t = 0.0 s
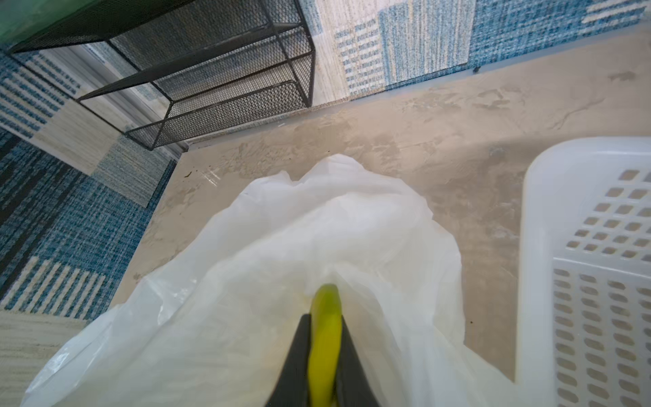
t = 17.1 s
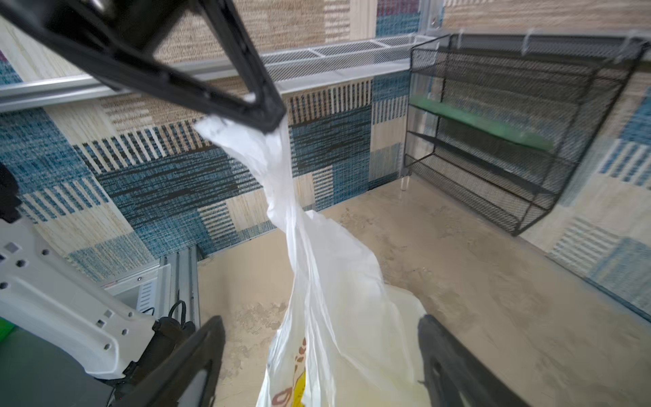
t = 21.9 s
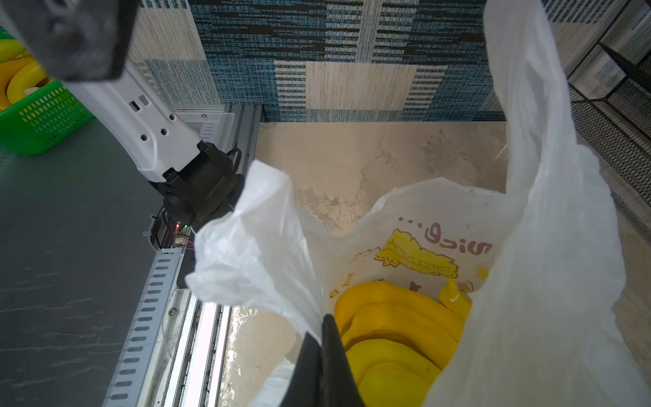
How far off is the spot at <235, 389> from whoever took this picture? 278 millimetres
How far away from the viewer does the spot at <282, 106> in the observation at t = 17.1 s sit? 117 millimetres
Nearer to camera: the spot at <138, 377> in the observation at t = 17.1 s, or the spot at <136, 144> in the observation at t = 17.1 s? The spot at <138, 377> in the observation at t = 17.1 s
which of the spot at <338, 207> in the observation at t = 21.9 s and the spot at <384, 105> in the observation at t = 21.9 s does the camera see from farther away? The spot at <384, 105> in the observation at t = 21.9 s
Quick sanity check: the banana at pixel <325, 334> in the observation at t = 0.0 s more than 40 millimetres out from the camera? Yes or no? Yes
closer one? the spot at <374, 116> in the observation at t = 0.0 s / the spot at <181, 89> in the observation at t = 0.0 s The spot at <374, 116> in the observation at t = 0.0 s
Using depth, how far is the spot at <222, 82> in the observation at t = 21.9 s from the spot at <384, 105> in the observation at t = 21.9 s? 403 millimetres
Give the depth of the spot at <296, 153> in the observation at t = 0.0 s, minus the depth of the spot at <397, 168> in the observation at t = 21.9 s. -77 millimetres
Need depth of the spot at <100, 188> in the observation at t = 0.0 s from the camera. 435 millimetres
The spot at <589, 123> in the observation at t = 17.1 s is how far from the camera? 397 millimetres
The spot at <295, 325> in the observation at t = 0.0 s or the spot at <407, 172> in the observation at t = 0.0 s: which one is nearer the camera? The spot at <295, 325> in the observation at t = 0.0 s
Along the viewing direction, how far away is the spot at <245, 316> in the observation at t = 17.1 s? 475 millimetres
